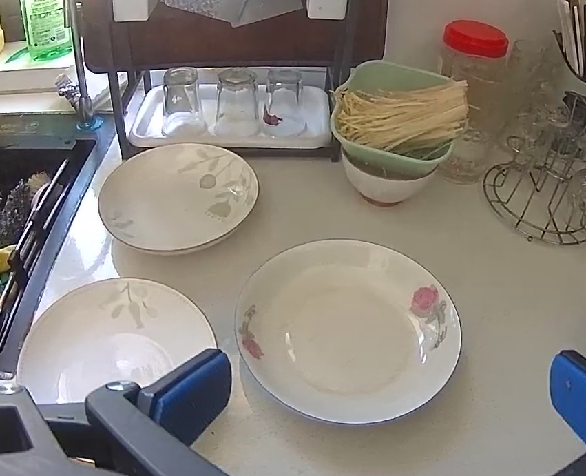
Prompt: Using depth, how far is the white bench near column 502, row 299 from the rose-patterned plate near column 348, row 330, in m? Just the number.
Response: 0.176

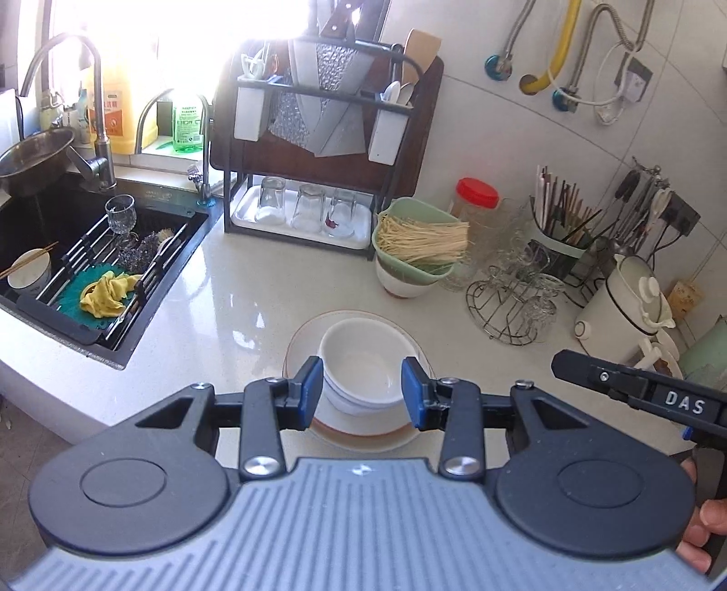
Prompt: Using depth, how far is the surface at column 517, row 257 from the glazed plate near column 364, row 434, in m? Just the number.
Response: 0.434

